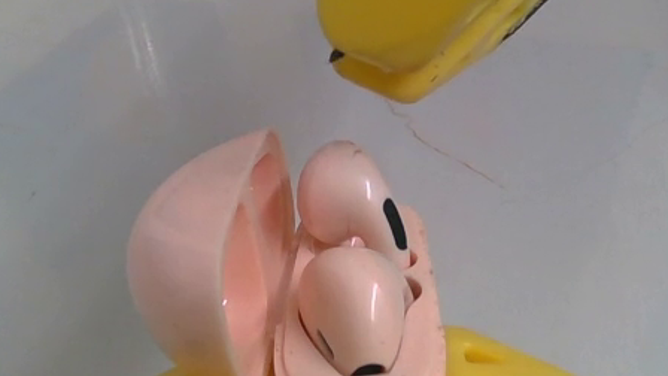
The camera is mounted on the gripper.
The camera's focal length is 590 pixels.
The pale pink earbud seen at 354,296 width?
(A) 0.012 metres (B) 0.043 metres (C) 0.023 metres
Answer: A
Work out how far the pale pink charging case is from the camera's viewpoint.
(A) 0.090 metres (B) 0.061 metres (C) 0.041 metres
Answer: B
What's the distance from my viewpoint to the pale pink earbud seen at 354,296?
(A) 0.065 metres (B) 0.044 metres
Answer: A
